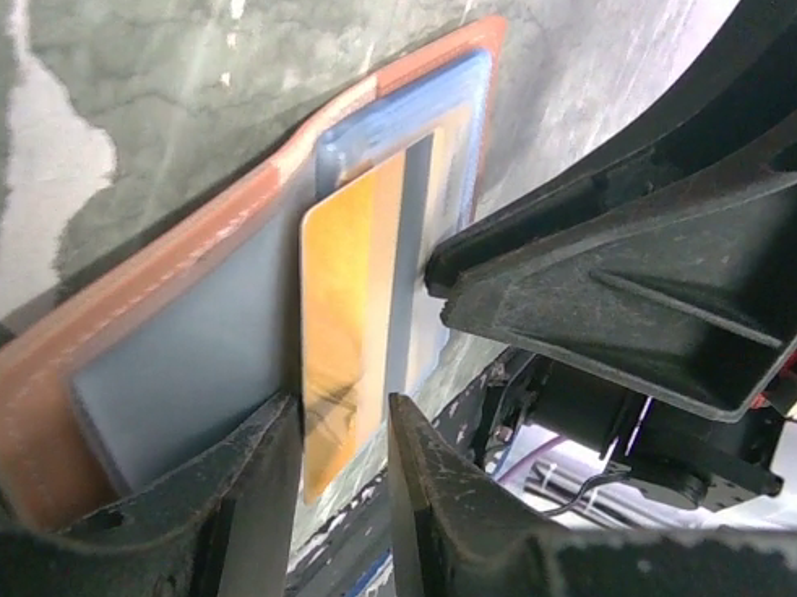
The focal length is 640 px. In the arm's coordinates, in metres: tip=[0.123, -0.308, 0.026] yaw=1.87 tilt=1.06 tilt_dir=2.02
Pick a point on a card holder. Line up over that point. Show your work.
Card holder: pixel (20, 409)
Going straight down, the gripper lands at: (333, 395)
Gap right in the image: about -0.061 m
Gap up in the image: about 0.051 m (as if seen from straight overhead; perspective puts the point's pixel below the landing spot)
Image right, in the arm's axes = (cos(yaw), sin(yaw)) = (cos(1.87), sin(1.87)) = (-0.295, 0.956)
Image up, in the arm's axes = (-sin(yaw), cos(yaw)) = (-0.956, -0.295)
Move = gap right * image right + gap up * image up = -0.061 * (-0.295, 0.956) + 0.051 * (-0.956, -0.295) = (-0.031, -0.073) m
Goal = tip + move = (0.123, -0.308) + (-0.031, -0.073) = (0.092, -0.381) m
Distance to move = sqrt((-0.031)^2 + (-0.073)^2) = 0.079 m
Lined up already (within 0.02 m)? 0.079 >= 0.02, so no
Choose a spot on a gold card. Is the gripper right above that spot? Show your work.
Gold card: pixel (344, 263)
Going straight down, the gripper lands at: (333, 395)
Gap right in the image: about 0.007 m
Gap up in the image: about 0.034 m
Image right, in the arm's axes = (cos(yaw), sin(yaw)) = (cos(1.87), sin(1.87)) = (-0.295, 0.956)
Image up, in the arm's axes = (-sin(yaw), cos(yaw)) = (-0.956, -0.295)
Move = gap right * image right + gap up * image up = 0.007 * (-0.295, 0.956) + 0.034 * (-0.956, -0.295) = (-0.035, -0.003) m
Goal = tip + move = (0.123, -0.308) + (-0.035, -0.003) = (0.088, -0.311) m
Distance to move = sqrt((-0.035)^2 + (-0.003)^2) = 0.035 m
Lined up (within 0.02 m)? 0.035 >= 0.02, so no
